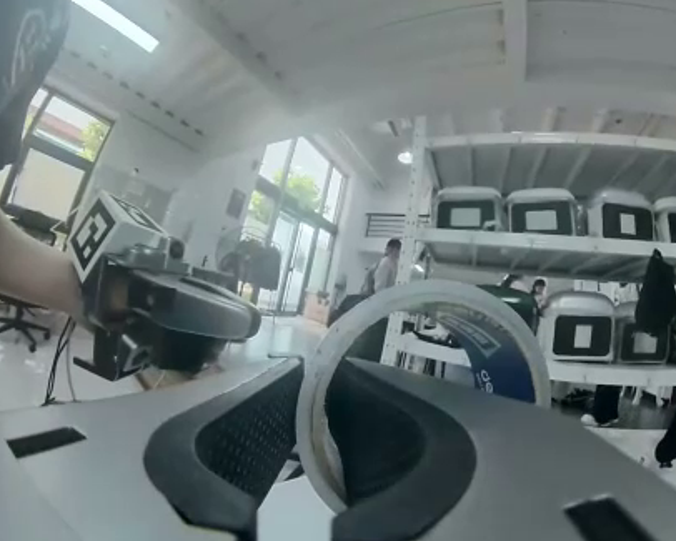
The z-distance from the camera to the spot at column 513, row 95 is 133.1 cm.
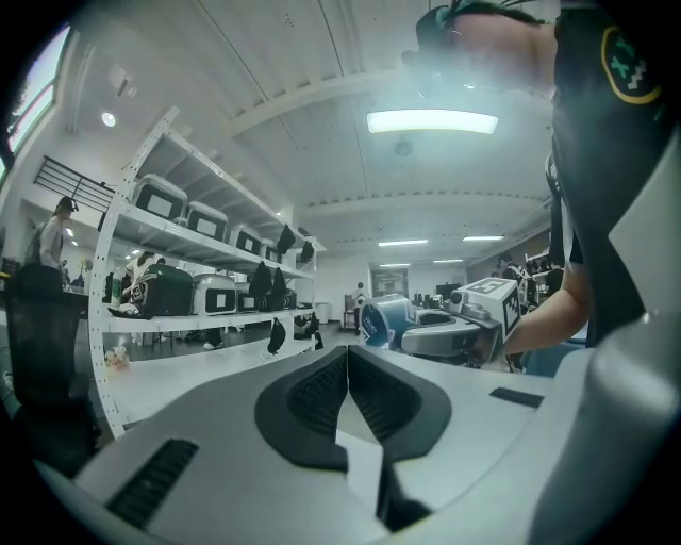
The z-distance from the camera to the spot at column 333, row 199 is 276.3 cm.
